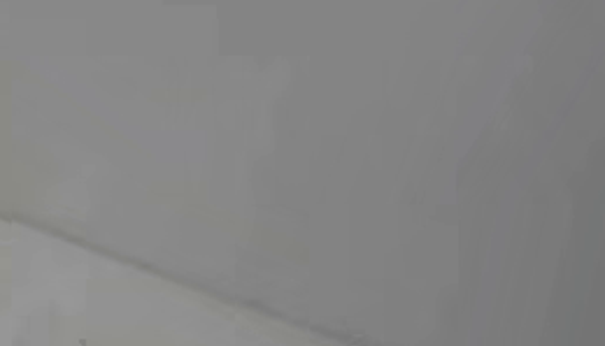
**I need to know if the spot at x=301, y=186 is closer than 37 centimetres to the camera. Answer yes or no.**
no

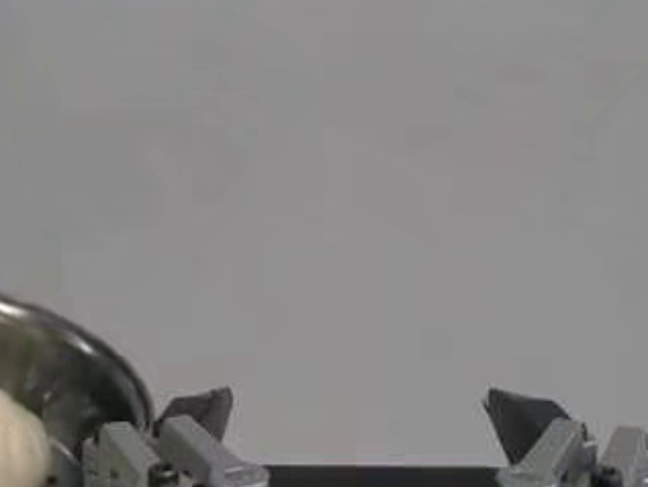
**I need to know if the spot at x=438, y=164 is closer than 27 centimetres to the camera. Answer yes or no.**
no

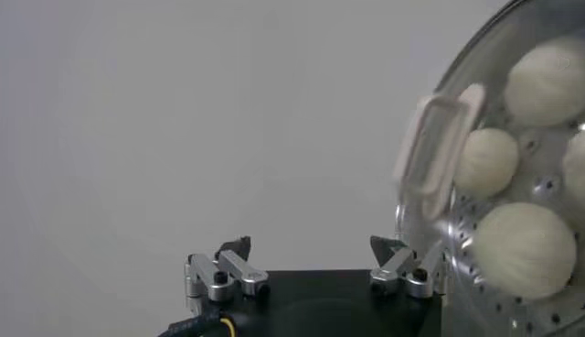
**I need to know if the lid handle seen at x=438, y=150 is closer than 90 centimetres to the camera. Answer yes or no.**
yes

